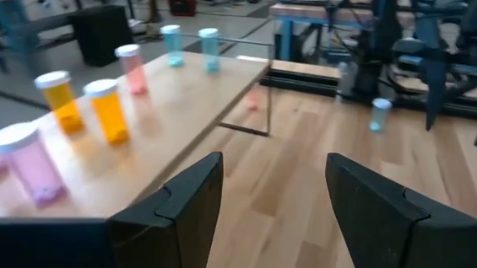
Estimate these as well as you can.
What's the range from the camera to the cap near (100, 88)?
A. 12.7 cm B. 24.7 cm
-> B
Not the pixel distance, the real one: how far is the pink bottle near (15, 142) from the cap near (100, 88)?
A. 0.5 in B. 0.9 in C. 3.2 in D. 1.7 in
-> C
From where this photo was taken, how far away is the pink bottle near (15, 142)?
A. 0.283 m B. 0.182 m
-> B
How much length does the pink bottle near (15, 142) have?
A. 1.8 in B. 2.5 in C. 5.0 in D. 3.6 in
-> B
